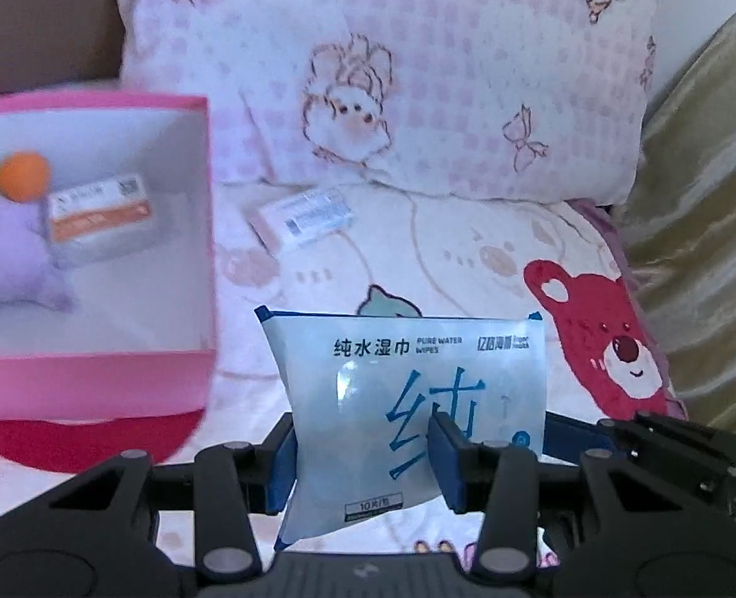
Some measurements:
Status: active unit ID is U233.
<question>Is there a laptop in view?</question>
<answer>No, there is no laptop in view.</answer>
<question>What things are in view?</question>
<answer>Wipes pack, pink box, orange ball, purple plush, small cartons, pillow, blanket, curtain</answer>
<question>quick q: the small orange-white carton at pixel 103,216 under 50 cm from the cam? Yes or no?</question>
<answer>Yes.</answer>
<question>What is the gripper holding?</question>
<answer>The gripper is holding a light blue pack of wet wipes.</answer>
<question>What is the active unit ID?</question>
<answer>The active unit ID is U233.</answer>
